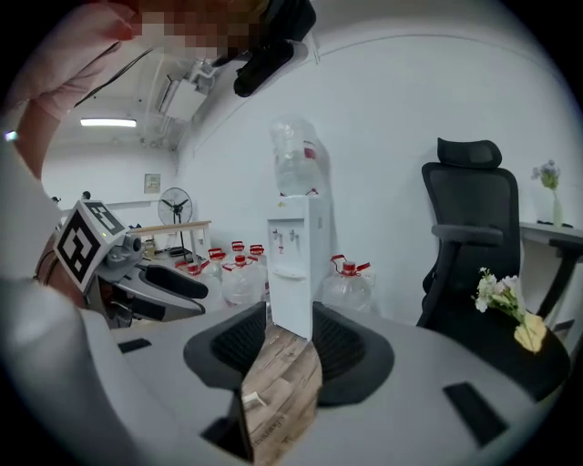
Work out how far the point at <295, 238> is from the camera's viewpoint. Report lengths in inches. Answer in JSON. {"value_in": 26.7}
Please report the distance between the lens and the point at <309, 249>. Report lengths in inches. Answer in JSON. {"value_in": 24.7}
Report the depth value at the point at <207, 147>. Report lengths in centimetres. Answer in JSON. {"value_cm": 171.0}
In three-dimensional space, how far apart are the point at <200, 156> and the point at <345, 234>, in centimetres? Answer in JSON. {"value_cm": 252.3}
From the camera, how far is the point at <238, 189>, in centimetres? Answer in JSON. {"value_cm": 132.7}
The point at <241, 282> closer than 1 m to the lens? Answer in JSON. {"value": true}
